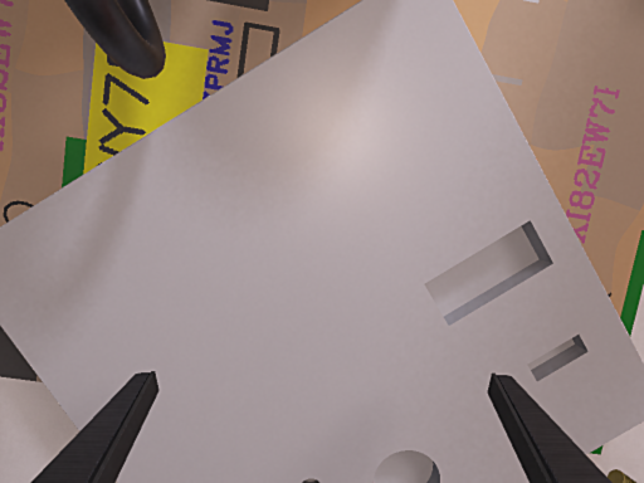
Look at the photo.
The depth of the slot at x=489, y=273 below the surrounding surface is 0.9 cm.
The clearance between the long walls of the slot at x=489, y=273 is 1.9 cm.
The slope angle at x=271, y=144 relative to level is 0°.
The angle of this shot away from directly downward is 7°.
